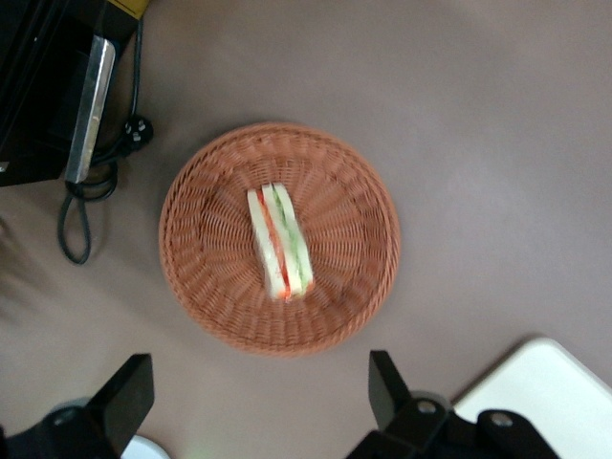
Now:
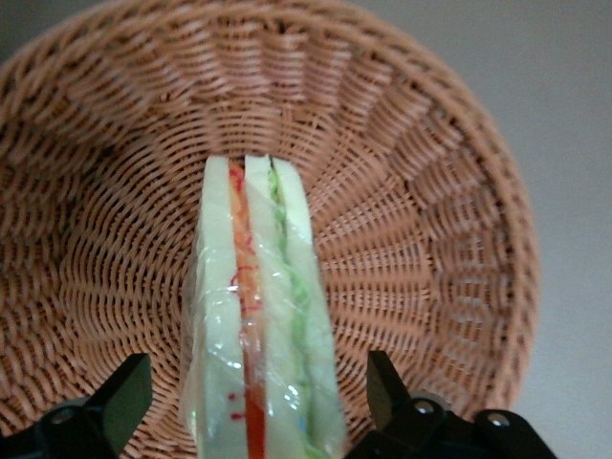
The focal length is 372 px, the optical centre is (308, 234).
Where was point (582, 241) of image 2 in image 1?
[433, 176]
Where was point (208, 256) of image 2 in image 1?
[259, 232]
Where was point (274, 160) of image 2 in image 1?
[274, 184]
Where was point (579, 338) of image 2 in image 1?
[445, 223]
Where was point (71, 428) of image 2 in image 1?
on the gripper
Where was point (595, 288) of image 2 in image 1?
[446, 197]
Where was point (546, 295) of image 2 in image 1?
[422, 207]
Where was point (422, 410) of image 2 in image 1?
on the gripper
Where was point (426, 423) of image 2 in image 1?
on the gripper
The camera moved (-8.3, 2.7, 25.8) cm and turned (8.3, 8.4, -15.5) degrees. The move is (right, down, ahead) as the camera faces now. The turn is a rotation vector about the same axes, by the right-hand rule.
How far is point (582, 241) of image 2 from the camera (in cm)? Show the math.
Same point in image 1: (433, 176)
Lens distortion: small
Corrected for the turn = (433, 176) rotated by (-8.3, -8.4, 15.5) degrees = (378, 258)
Disparity in x = 378 - 582 = -204 px
Pixels from centre = 378 - 308 = 70 px
Depth = (focal length * move right - pixels from centre * move ahead) / disparity = (372 * (-8.3) - 70 * 25.8) / (-204) = (-3087.6 - 1806) / (-204) = -4893.6 / (-204) = 24.0 cm
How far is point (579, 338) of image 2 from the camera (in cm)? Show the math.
Same point in image 1: (445, 223)
Lens distortion: small
Corrected for the turn = (445, 223) rotated by (-8.3, -8.4, 15.5) degrees = (379, 305)
Disparity in x = 379 - 579 = -200 px
Pixels from centre = 379 - 308 = 71 px
Depth = (focal length * move right - pixels from centre * move ahead) / disparity = (372 * (-8.3) - 71 * 25.8) / (-200) = (-3087.6 - 1831.8) / (-200) = -4919.4 / (-200) = 24.6 cm
